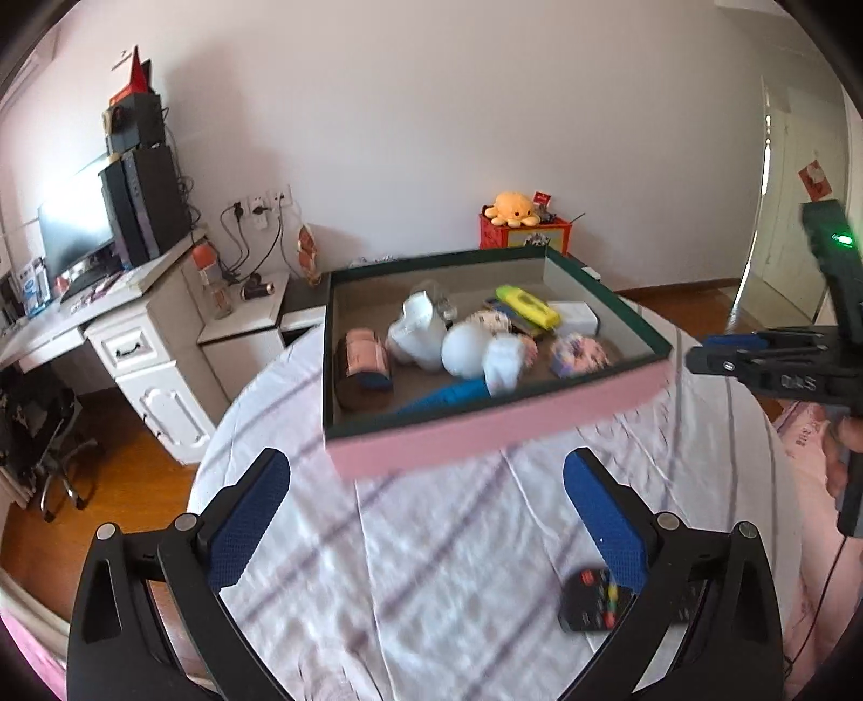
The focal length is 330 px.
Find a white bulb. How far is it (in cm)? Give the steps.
Pixel: (466, 348)
Edge pixels: (457, 376), (474, 321)
Span in pixels = sqrt((474 - 457)**2 + (376 - 321)**2) = 58 px
Real span ~ 4.7 cm
Depth = focal length * real span / span in pixels = 330 * 4.7 / 58 = 26.7 cm
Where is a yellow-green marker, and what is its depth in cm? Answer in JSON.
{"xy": [526, 304], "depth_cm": 33.9}
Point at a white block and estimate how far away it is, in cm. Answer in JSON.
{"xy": [577, 316], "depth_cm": 32.2}
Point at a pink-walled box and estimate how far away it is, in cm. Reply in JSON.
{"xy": [485, 437], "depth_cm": 22.2}
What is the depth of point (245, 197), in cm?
101.5
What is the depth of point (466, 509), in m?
0.20
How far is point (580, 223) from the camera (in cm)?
140.6
